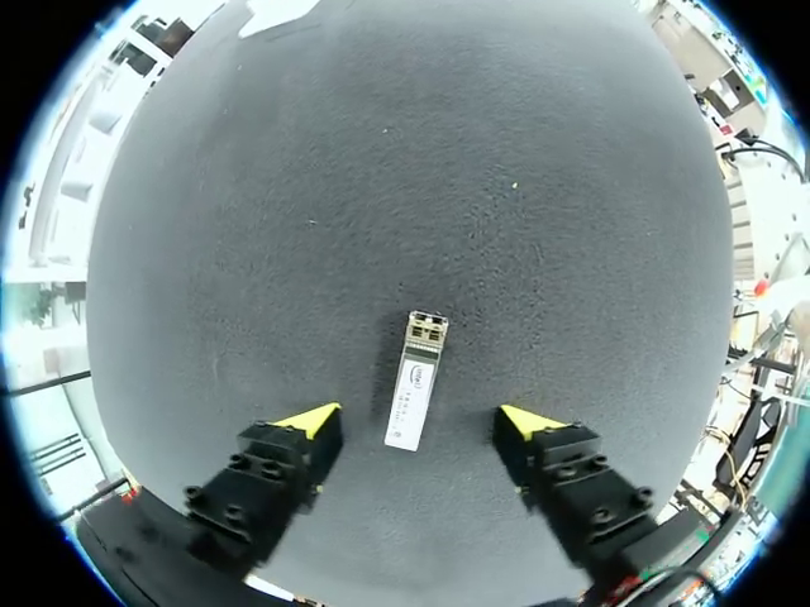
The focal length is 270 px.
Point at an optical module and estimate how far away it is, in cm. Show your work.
Location: (417, 383)
Endpoints: (398, 377), (433, 385)
Apparent size = √((433 − 398)² + (385 − 377)²) = 36 px
True size ≈ 1.3 cm
Depth = focal length × true size / apparent size = 270 × 1.3 / 36 = 9.8 cm
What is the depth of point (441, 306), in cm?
9.9
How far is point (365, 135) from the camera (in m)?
0.099
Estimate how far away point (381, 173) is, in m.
0.099
